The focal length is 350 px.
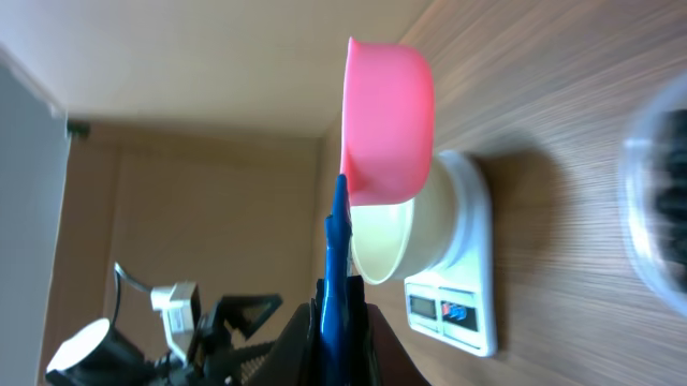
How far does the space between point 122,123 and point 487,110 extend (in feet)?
3.516

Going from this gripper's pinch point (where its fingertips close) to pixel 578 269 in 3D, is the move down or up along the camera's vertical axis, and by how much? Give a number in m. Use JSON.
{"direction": "down", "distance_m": 0.025}

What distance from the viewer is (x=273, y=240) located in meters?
1.114

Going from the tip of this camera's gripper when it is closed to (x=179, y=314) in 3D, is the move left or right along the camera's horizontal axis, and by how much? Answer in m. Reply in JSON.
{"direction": "left", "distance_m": 0.167}

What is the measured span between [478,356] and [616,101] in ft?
0.884

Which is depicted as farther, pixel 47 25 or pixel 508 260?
pixel 47 25

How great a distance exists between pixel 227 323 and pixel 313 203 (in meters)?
0.732

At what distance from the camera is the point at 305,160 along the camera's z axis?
117.3 centimetres

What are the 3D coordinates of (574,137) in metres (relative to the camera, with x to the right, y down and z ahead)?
(0.189, -0.044, 0.277)

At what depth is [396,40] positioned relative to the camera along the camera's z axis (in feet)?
2.068

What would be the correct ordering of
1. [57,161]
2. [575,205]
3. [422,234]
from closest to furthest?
[575,205]
[422,234]
[57,161]

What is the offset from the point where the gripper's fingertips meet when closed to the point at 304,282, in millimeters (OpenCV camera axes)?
(-115, 258, 1033)

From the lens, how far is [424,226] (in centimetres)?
32.4

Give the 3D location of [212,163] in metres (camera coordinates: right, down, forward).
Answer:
(-0.403, -0.091, 1.096)

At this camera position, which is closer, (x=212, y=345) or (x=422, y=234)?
(x=422, y=234)

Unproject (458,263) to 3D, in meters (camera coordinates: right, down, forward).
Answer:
(0.126, 0.075, 0.368)

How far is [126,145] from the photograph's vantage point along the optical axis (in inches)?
41.30

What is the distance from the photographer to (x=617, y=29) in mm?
252

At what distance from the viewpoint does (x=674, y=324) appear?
206 mm

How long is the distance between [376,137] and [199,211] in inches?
41.05

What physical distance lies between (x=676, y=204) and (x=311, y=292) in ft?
3.431

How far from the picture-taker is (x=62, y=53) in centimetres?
72.2

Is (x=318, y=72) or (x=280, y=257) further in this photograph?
(x=280, y=257)

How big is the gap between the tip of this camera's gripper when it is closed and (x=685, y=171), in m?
0.166

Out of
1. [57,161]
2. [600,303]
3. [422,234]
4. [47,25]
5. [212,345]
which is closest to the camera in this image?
[600,303]

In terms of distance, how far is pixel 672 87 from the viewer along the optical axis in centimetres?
15.4

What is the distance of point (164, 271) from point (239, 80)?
2.011 feet
